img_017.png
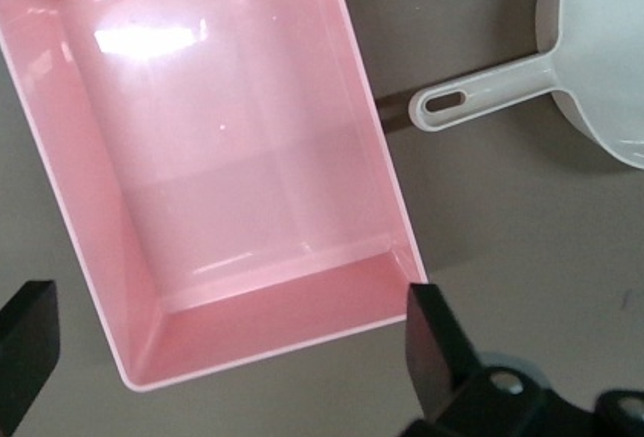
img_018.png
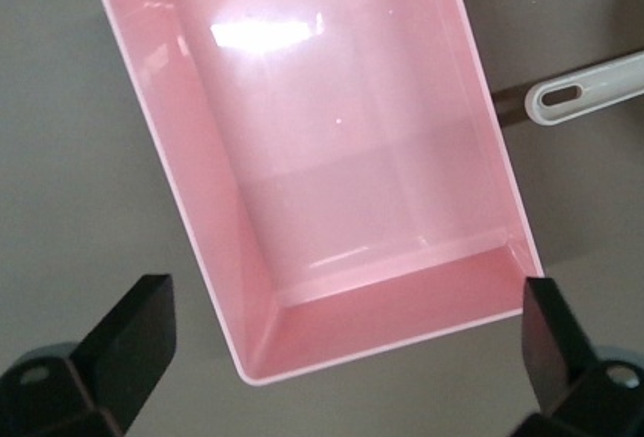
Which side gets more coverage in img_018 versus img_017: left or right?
Left

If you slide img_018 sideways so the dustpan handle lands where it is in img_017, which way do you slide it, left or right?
Left

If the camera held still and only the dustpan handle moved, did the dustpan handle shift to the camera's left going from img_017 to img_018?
No

